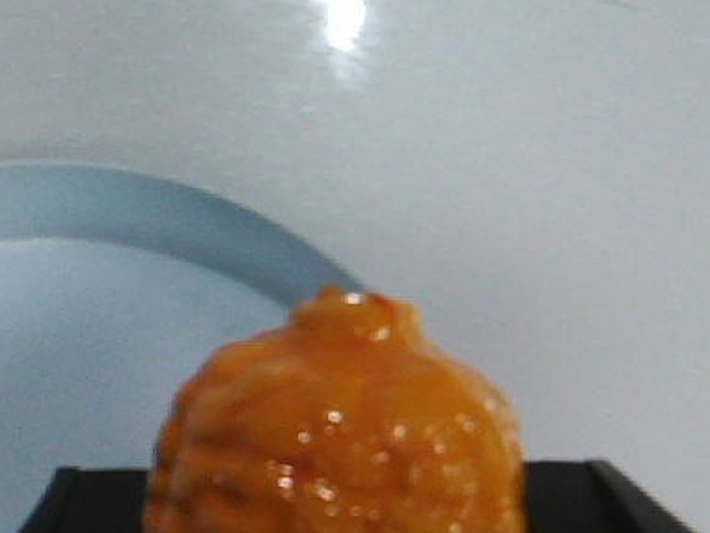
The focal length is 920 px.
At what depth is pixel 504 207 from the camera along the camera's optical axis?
22.4 centimetres

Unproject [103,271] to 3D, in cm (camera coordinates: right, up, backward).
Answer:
(-5.6, -0.1, -20.2)

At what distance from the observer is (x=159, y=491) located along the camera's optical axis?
0.317 feet

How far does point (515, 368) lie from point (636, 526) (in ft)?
0.395

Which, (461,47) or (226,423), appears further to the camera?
(461,47)

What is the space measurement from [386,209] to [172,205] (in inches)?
2.08

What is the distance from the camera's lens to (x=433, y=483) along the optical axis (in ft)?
0.291

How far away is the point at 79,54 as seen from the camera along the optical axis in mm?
217

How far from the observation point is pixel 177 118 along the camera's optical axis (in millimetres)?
217

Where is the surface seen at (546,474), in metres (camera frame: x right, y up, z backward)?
(0.022, -0.024, -0.108)

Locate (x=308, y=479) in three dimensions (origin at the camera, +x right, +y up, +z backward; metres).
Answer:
(-0.004, -0.020, -0.087)

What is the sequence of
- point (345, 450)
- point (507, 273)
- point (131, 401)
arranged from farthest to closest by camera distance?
point (507, 273) > point (131, 401) > point (345, 450)

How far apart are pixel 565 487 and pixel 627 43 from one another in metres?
0.164

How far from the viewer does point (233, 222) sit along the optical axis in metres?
0.194

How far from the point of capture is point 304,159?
0.219 meters

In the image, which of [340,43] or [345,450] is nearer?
[345,450]

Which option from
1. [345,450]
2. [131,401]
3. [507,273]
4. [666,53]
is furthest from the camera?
[666,53]

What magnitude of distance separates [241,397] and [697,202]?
17.3 centimetres

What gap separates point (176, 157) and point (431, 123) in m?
0.063

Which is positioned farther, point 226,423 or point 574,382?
point 574,382

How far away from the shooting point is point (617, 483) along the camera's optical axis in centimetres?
10.4

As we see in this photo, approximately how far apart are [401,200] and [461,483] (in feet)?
0.444

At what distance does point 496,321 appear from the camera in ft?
0.713
